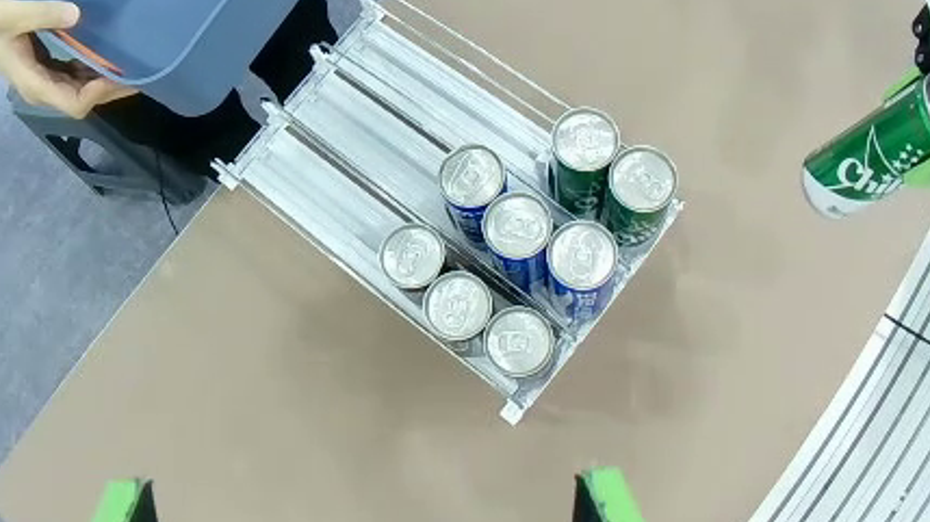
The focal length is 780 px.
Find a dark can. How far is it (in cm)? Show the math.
Pixel: (473, 170)
Opposite edges: (438, 178), (492, 200)
Size in the image = sqrt((492 - 438)^2 + (200 - 178)^2) = 58 px
True size: about 4.5 cm
Distance from the camera = focal length * true size / size in the image = 780 * 4.5 / 58 = 60.5 cm
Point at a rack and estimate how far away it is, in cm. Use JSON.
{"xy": [343, 163], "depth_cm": 75.9}
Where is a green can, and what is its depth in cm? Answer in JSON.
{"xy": [863, 165], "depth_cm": 41.8}
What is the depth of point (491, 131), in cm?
73.0
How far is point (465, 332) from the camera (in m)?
0.568
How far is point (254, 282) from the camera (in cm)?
75.1
